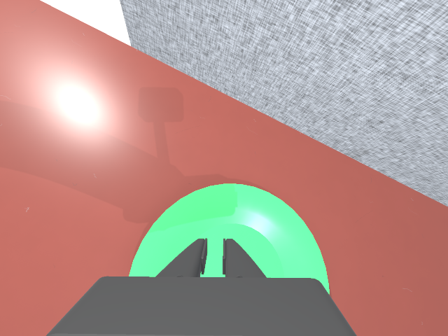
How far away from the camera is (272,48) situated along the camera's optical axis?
497 millimetres

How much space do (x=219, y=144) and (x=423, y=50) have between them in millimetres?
448

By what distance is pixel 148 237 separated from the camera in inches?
8.72

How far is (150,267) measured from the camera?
0.217 m

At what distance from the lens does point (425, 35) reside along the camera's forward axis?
0.365 meters

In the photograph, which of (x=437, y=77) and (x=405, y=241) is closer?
(x=405, y=241)

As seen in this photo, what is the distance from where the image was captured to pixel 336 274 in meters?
0.273

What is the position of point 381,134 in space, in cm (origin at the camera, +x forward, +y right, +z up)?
(58.5, 47.0, 9.9)

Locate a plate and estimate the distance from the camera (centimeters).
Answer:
(239, 221), 26.5 centimeters

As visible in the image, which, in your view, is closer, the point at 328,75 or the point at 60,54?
the point at 60,54

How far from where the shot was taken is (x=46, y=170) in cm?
24.2

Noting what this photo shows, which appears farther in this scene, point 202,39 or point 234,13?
point 202,39

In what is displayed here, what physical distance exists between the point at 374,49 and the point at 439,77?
14.7cm

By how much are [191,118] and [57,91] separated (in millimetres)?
189

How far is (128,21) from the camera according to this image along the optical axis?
0.597 meters

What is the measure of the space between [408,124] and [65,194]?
29.85 inches

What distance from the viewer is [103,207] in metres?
0.241

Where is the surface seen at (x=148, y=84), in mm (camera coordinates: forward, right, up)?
(312, -120, 132)
